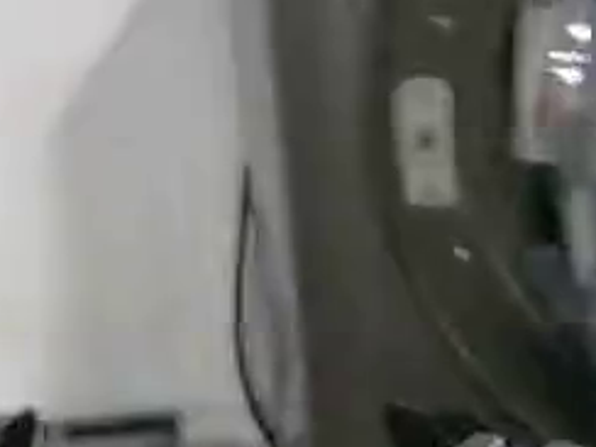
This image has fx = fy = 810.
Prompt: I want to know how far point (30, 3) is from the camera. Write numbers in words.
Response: One hundred thirty-two centimetres.

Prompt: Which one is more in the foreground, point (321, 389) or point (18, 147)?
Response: Point (321, 389).

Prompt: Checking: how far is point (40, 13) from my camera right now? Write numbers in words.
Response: One hundred thirty-three centimetres.

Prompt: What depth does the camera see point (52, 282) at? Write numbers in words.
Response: One hundred thirty-five centimetres.

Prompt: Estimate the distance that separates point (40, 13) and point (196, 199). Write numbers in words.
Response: Forty-one centimetres.

